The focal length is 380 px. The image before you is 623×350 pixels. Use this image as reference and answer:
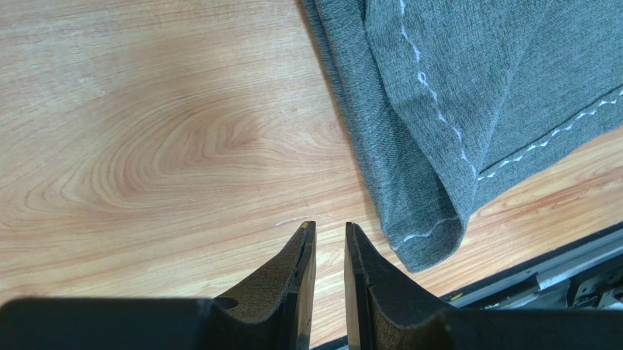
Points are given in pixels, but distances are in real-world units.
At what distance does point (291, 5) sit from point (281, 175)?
3.29 inches

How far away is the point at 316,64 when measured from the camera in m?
0.185

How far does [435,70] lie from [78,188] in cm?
18.3

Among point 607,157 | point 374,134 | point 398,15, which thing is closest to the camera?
point 398,15

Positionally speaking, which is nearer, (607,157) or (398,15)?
(398,15)

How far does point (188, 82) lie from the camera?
0.556 feet

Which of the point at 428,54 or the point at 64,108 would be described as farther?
the point at 428,54

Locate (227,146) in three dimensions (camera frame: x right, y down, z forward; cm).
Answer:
(-4.1, -1.4, 18.8)

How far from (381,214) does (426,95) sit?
75 mm

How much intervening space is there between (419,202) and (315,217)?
0.223 feet

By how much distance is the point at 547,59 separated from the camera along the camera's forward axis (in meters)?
0.234

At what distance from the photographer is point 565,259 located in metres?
0.359

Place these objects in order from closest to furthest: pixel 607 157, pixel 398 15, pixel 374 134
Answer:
pixel 398 15 < pixel 374 134 < pixel 607 157

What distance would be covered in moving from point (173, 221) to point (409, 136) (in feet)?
0.443

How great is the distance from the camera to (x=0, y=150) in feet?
0.515

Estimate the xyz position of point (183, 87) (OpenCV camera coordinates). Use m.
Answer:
(-0.056, -0.038, 0.170)

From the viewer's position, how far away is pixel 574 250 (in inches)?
14.11

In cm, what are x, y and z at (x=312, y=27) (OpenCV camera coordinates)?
(0.1, -6.8, 17.6)

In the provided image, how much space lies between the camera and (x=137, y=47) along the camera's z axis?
15.7cm

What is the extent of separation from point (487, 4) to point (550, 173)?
158mm

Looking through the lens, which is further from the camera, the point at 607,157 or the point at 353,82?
the point at 607,157

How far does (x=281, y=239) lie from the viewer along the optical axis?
22.5 cm

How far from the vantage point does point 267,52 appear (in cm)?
17.5
